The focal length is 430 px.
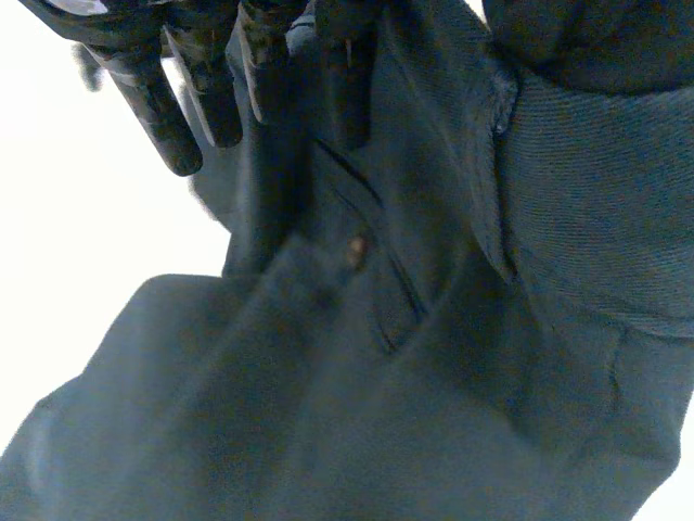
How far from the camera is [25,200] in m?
0.62

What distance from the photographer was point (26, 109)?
60.7 cm

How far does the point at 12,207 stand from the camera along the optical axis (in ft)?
1.99

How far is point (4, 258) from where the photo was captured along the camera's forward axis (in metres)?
0.61

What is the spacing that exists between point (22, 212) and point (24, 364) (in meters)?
0.25

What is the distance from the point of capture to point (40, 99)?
617mm

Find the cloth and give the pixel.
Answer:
[435,380]

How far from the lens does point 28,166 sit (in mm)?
616

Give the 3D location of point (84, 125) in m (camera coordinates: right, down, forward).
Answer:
(-0.413, -0.217, 0.660)

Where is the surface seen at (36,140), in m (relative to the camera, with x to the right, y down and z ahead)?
(-0.457, -0.181, 0.619)

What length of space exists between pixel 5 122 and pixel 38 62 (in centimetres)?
9.9

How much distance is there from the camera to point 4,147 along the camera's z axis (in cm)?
59.4

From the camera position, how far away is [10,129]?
0.59 metres
